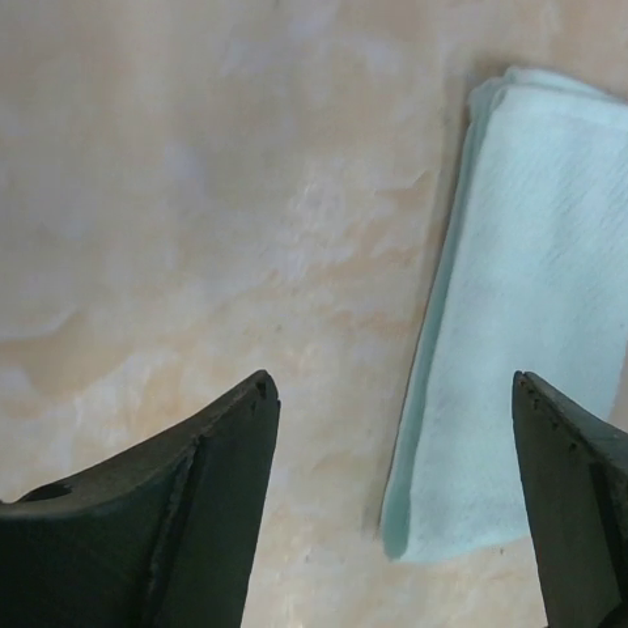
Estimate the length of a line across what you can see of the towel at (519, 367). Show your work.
True size ≈ 24.3 cm
Edges: (482, 546), (580, 84)
Apparent size = √((580 − 482)² + (546 − 84)²) = 472 px
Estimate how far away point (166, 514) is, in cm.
7.6
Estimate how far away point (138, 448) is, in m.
0.094
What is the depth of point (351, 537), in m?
0.286
